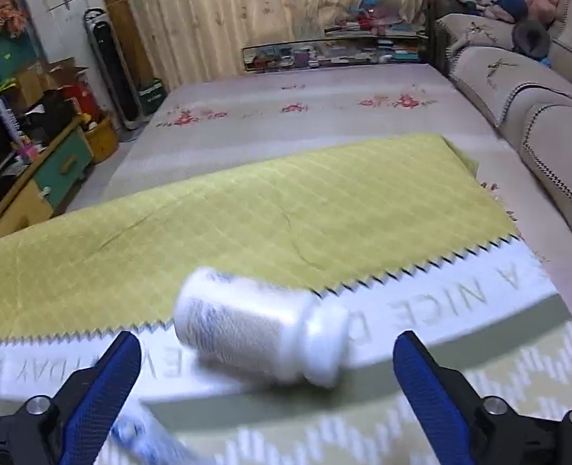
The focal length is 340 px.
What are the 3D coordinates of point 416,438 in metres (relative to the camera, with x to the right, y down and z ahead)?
(0.068, 0.103, 0.140)

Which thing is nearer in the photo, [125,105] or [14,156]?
[14,156]

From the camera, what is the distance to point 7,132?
1349 mm

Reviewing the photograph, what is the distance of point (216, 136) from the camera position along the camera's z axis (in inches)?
60.03

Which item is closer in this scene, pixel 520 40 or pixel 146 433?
pixel 146 433

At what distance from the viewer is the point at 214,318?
0.158 metres

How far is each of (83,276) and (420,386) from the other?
253 mm

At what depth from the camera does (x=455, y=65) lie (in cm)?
152.3

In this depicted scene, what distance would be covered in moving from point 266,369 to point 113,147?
2.245 m

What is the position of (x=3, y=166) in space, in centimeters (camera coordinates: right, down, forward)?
(-153.2, -38.6, 134.4)

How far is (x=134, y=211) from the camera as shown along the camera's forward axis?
262mm

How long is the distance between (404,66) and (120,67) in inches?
73.40

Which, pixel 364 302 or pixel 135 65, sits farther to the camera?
pixel 135 65

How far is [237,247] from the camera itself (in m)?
0.236

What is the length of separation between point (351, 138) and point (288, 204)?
1.173 m

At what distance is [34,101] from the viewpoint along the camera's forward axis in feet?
4.688

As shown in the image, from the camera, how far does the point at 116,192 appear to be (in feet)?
4.300

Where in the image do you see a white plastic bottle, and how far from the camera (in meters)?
(264, 326), 0.152 meters
